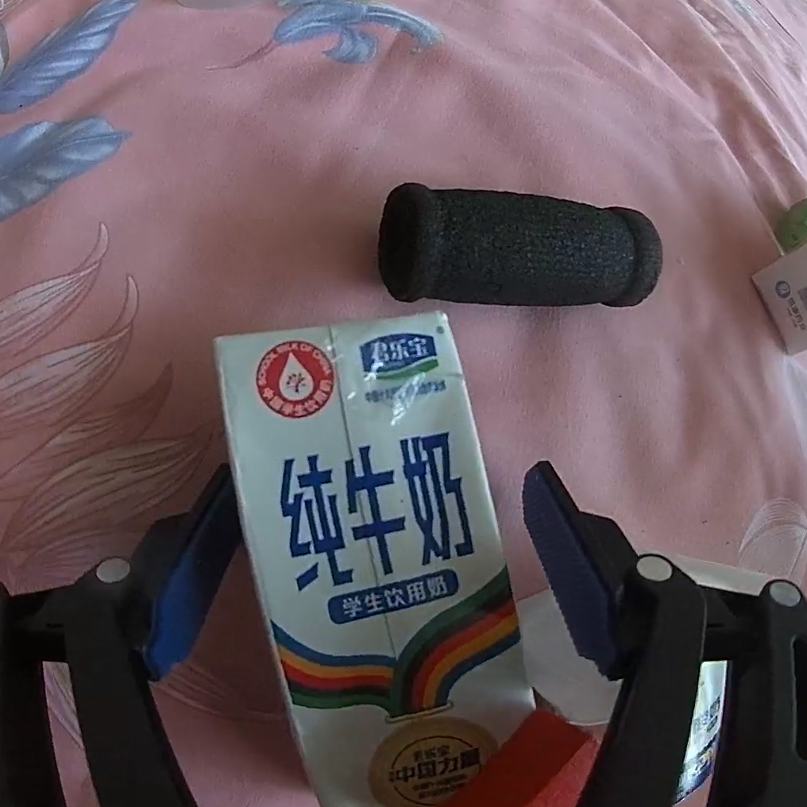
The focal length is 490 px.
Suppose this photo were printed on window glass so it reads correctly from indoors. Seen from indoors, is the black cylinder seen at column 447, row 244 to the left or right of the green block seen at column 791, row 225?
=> left
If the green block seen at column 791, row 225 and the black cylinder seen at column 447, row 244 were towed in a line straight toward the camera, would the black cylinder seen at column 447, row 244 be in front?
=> yes
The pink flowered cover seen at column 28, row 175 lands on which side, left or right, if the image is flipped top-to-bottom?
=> left
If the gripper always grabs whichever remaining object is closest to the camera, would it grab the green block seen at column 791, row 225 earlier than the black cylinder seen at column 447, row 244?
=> no
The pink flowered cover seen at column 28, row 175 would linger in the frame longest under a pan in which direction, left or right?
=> left
